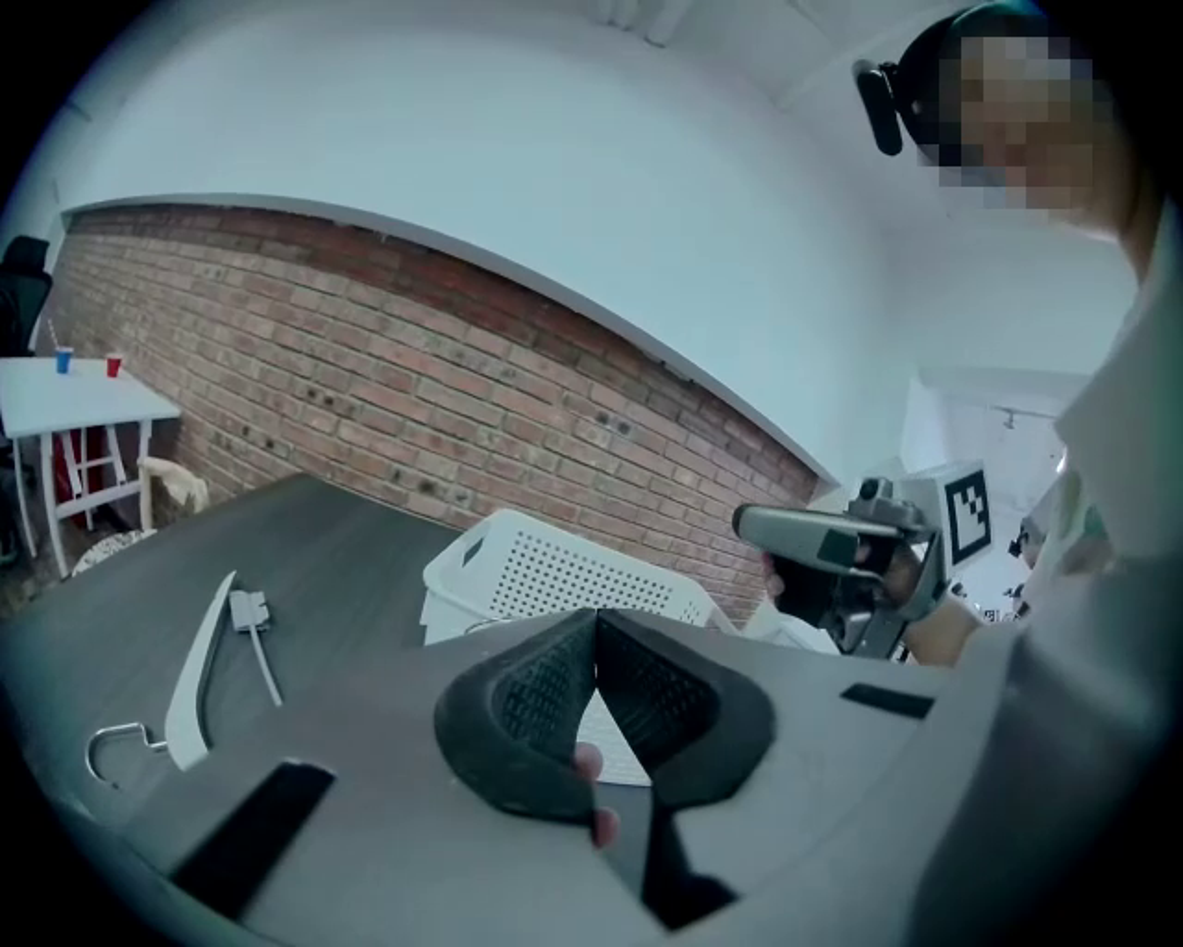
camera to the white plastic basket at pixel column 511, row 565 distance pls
43cm
